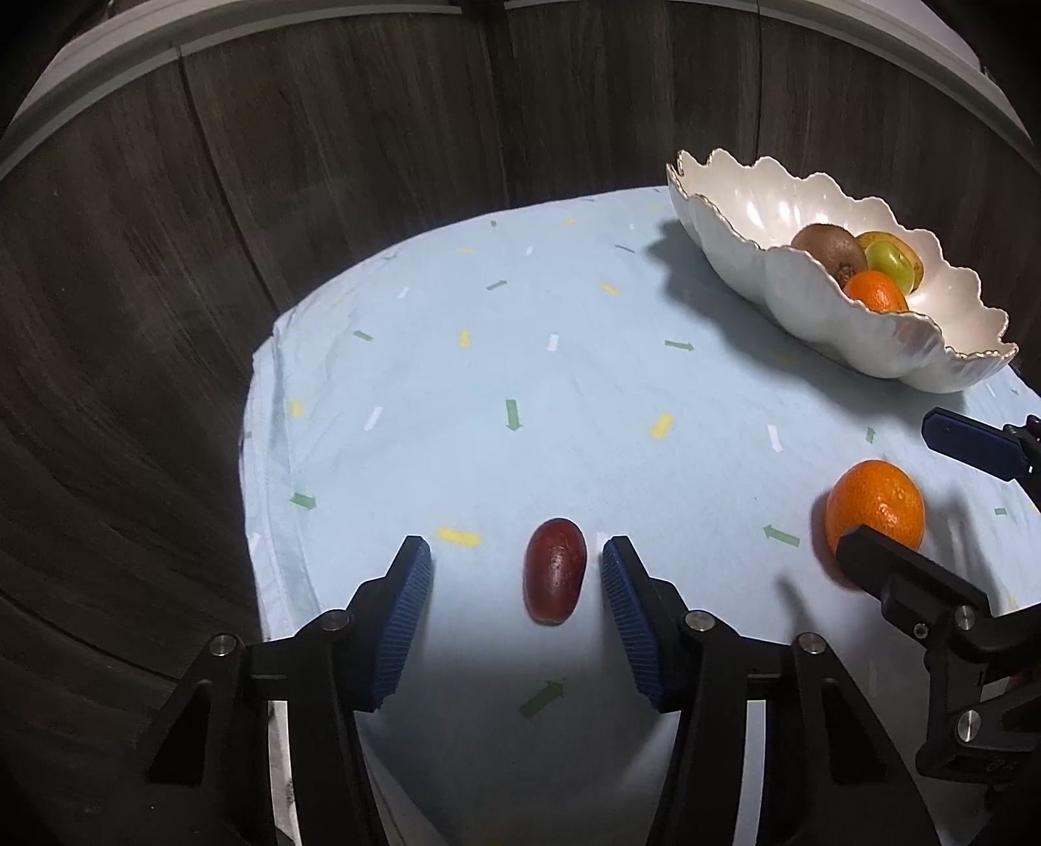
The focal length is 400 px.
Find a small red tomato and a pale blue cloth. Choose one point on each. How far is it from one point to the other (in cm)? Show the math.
Small red tomato: at (554, 559), depth: about 11.6 cm
Pale blue cloth: at (605, 277), depth: about 24.0 cm
Difference across the image: about 15.0 cm
Depth difference = 24.0 - 11.6 = 12.4 cm
Distance = sqrt(difference across the image^2 + depth difference^2) = sqrt(15.0^2 + 12.4^2) = 19.5 cm
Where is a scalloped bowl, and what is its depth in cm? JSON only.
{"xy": [739, 213], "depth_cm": 25.9}
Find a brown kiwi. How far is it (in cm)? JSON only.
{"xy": [825, 242], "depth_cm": 16.9}
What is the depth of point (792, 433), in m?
0.152
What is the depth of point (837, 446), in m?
0.144
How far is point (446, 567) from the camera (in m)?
0.131
